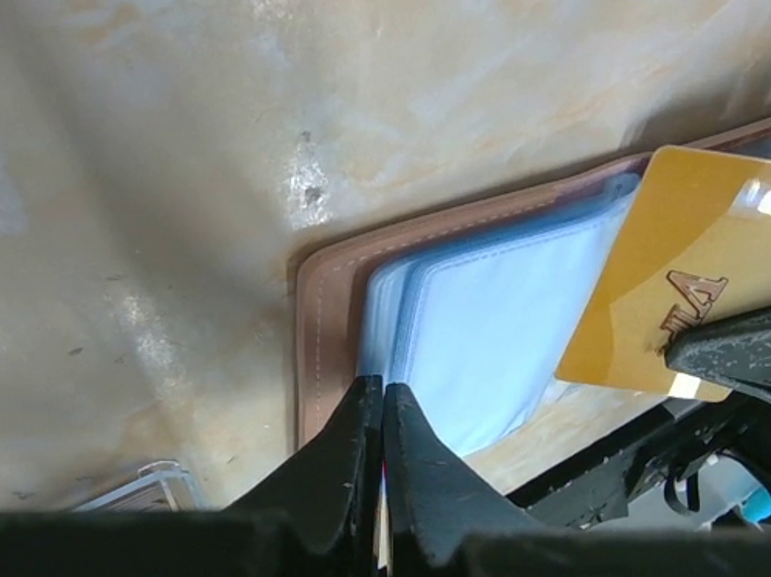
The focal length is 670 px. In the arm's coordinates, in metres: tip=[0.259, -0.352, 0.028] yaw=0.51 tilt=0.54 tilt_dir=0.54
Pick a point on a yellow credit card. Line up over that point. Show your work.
Yellow credit card: at (739, 231)
Going straight down, the gripper lands at: (356, 367)
Gap right in the picture ≈ 0.093 m
Gap up in the picture ≈ 0.018 m
Picture right, in the arm's axes = (cos(yaw), sin(yaw)) = (cos(0.51), sin(0.51)) = (0.873, 0.488)
Picture up, in the arm's axes = (-sin(yaw), cos(yaw)) = (-0.488, 0.873)
Move = gap right × picture right + gap up × picture up = 0.093 × (0.873, 0.488) + 0.018 × (-0.488, 0.873) = (0.072, 0.061) m
Target = tip + move = (0.259, -0.352) + (0.072, 0.061) = (0.331, -0.291) m
Length of the move = √(0.072² + 0.061²) = 0.094 m
Lined up to begin with (within 0.02 m)? 0.094 ≥ 0.02, so no
